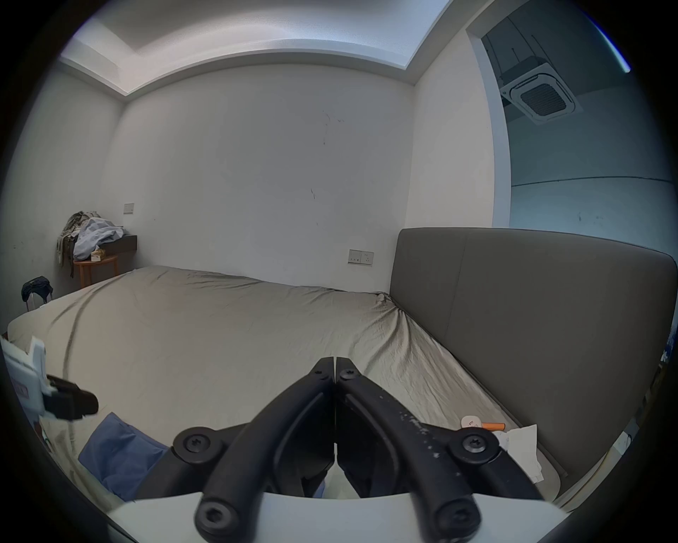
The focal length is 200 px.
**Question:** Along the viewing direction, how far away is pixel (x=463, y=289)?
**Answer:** I'd say 64.7 cm.

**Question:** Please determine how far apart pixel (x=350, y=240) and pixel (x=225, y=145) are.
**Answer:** Estimated: 122.0 cm.

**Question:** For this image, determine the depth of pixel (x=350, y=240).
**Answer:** 139.2 cm from the camera.

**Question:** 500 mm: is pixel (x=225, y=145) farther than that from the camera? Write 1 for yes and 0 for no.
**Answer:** 1

